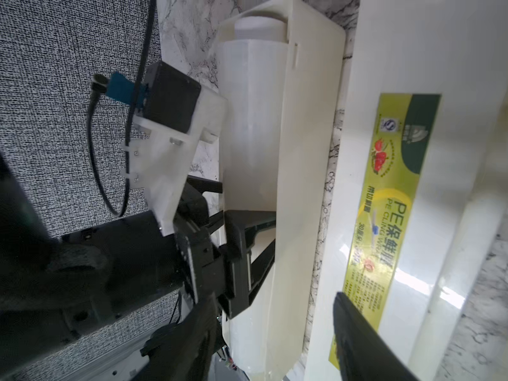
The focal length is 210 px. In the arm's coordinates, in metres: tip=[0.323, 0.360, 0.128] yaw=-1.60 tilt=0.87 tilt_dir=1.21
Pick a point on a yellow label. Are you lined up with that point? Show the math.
Yellow label: at (404, 122)
Spot straight below the gripper: (369, 245)
Gap right in the picture: about 0.015 m
Gap up in the picture: about 0.077 m
Picture right, in the arm's axes = (cos(yaw), sin(yaw)) = (cos(-1.60), sin(-1.60)) = (-0.029, -1.000)
Picture up, in the arm's axes = (-sin(yaw), cos(yaw)) = (1.000, -0.029)
Move = gap right * picture right + gap up * picture up = 0.015 * (-0.029, -1.000) + 0.077 * (1.000, -0.029) = (0.077, -0.017) m
New position = tip + move = (0.323, 0.360) + (0.077, -0.017) = (0.400, 0.343) m
Distance to move = sqrt(0.077^2 + (-0.017)^2) = 0.079 m
Lined up (within 0.02 m)? 0.079 >= 0.02, so no
